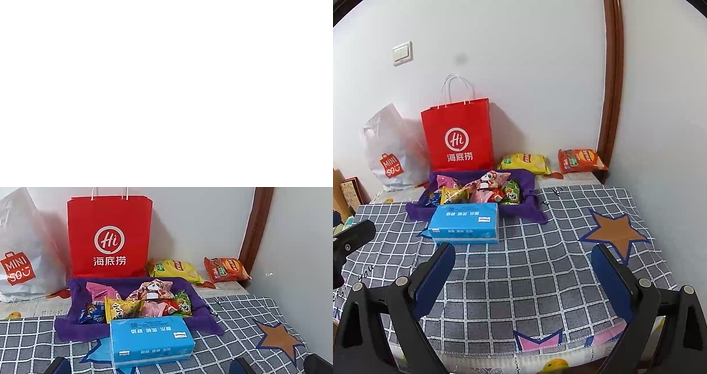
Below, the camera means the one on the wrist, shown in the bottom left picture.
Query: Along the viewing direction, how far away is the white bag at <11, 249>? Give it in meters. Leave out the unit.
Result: 0.394
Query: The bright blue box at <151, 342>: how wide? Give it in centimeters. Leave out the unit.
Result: 9.1
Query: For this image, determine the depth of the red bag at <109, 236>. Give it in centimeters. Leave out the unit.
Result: 50.9
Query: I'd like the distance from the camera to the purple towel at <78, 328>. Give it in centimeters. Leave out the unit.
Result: 38.7
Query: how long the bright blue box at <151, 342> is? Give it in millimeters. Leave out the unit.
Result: 155
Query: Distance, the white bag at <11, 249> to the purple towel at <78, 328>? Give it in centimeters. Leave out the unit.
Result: 28.2
